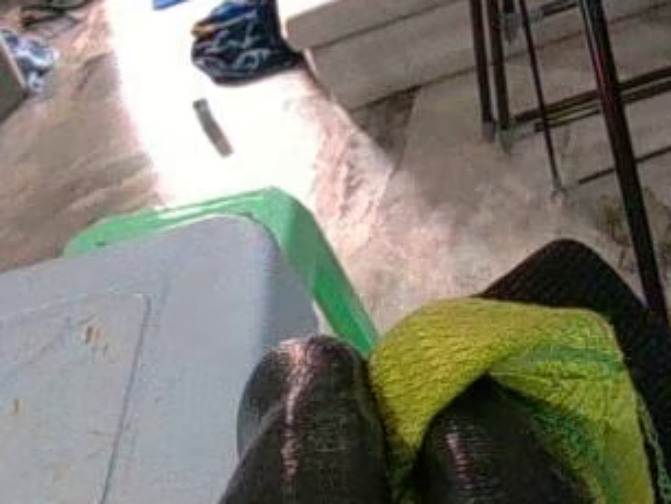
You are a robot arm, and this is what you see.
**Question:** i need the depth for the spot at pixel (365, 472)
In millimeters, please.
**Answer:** The camera is 67 millimeters from the spot at pixel (365, 472).

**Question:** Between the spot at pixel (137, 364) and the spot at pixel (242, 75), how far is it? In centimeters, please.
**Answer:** 153.3 centimeters or so.

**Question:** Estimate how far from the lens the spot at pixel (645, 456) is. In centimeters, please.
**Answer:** Somewhere near 8.8 centimeters.

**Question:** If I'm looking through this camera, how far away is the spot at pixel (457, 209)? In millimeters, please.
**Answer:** About 1233 millimeters from the camera.

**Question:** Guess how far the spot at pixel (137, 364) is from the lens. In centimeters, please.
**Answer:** Somewhere near 21.0 centimeters.

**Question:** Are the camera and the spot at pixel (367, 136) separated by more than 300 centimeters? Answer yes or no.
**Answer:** No.

